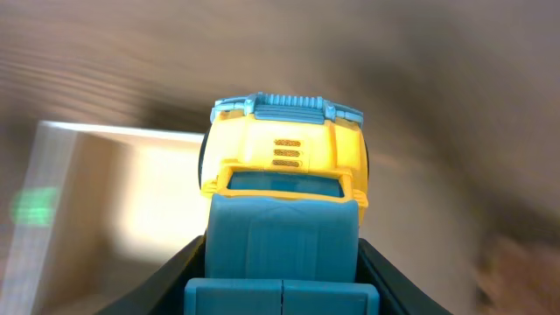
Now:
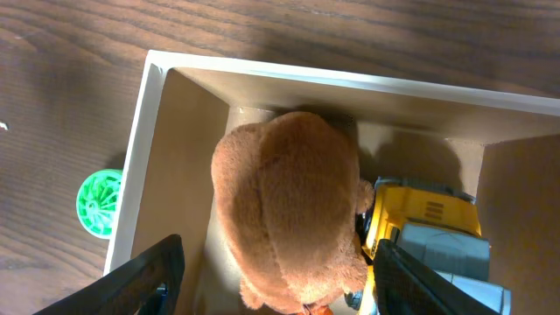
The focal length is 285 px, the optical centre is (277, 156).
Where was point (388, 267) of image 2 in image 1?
on the gripper
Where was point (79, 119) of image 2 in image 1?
[21, 157]
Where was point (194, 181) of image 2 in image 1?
[89, 188]
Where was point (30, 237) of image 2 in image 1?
out of view
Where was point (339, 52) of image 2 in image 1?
[183, 110]
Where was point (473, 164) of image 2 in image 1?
hidden
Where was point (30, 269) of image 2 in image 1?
out of view
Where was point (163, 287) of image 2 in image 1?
on the gripper
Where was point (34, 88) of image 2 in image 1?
out of view
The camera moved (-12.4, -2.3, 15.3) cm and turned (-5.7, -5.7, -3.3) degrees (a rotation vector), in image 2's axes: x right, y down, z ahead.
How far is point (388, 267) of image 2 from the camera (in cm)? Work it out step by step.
Same point in image 1: it moves with the camera, so can't triangulate
Depth: about 8.4 cm
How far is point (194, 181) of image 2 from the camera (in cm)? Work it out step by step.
Same point in image 1: (89, 188)
Lens distortion: small
Corrected for the turn = (89, 188) rotated by (5.7, 5.7, 3.3) degrees = (127, 149)
Disparity in x = 127 - 194 = -67 px
Pixels from centre = 127 - 277 = -150 px
Depth = (focal length * move right - pixels from centre * move ahead) / disparity = (285 * (-12.4) - (-150) * 15.3) / (-67) = (-3534 - (-2295)) / (-67) = -1239 / (-67) = 18.5 cm
